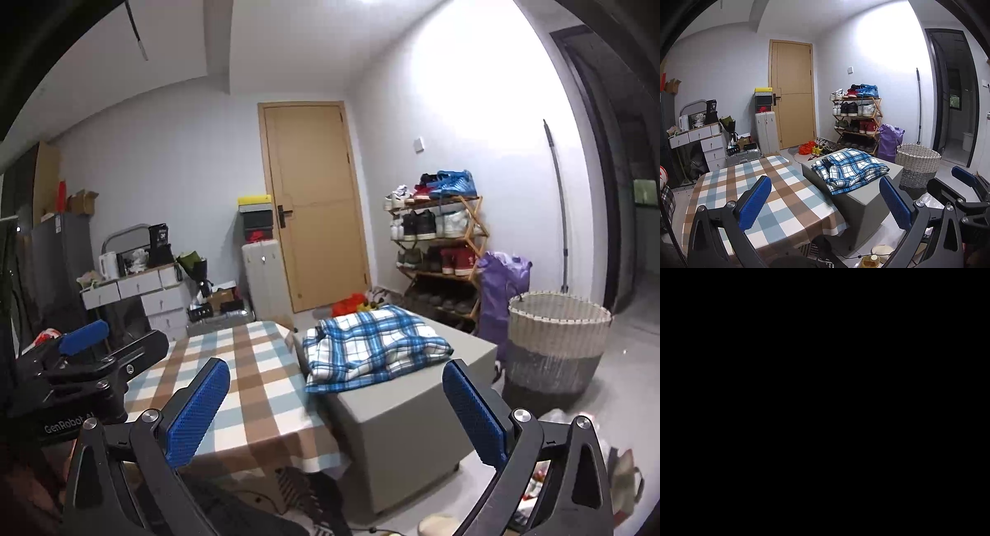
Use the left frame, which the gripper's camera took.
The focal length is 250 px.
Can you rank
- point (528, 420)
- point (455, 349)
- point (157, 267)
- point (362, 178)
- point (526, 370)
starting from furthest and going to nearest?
point (362, 178), point (157, 267), point (526, 370), point (455, 349), point (528, 420)

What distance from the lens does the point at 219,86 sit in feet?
5.520

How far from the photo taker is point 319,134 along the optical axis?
212.6 centimetres

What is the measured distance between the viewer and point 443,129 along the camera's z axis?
4.118 feet

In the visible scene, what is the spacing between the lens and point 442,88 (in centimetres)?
112.0

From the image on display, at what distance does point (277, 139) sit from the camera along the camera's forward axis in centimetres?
200.7

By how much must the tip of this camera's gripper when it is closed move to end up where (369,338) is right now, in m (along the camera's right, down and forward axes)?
(0.062, 0.071, 0.376)

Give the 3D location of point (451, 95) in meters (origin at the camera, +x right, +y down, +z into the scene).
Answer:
(0.675, -1.128, 1.077)

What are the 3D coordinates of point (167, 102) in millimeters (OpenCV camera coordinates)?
(-1631, -1753, 1524)

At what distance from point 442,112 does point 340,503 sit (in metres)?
1.934

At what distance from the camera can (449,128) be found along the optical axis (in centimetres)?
120.6

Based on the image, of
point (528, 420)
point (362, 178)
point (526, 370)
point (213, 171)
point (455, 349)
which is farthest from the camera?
point (362, 178)

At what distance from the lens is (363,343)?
19.63 inches

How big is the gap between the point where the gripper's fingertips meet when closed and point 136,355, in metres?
0.115

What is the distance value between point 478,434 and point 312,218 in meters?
2.302

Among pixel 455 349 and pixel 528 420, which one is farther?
pixel 455 349

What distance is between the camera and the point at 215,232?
197.0 centimetres

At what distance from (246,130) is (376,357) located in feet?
7.544

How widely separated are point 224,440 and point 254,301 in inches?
57.08

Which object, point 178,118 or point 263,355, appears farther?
point 178,118

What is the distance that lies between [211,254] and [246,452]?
1.971 meters

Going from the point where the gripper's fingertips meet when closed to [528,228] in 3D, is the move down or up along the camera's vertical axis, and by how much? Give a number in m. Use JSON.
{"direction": "up", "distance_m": 0.308}

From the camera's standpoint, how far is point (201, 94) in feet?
5.371

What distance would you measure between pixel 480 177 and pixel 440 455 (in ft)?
4.294

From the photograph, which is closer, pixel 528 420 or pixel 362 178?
pixel 528 420

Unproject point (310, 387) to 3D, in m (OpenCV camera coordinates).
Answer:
(-0.046, 0.171, 0.403)

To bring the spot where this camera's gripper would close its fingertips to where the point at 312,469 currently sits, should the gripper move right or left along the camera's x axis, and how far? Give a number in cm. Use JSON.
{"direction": "left", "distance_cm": 4.7}
